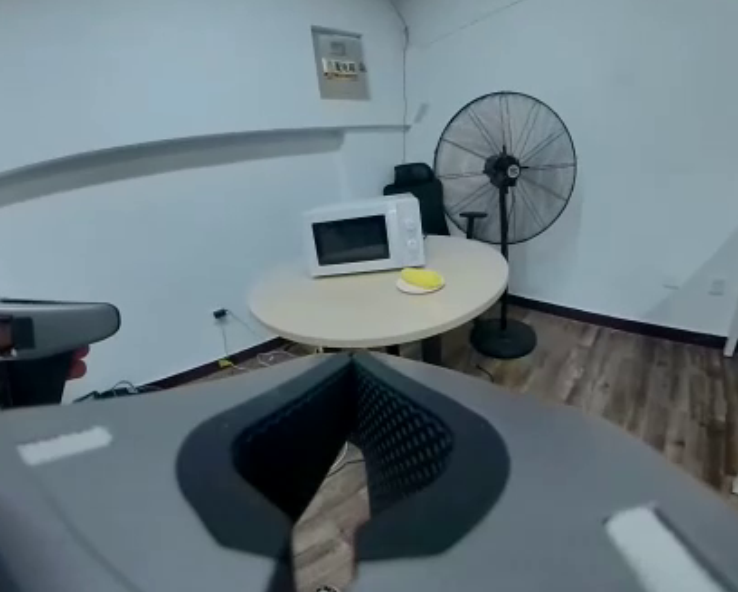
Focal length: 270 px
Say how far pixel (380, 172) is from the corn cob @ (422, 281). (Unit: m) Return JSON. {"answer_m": 1.475}
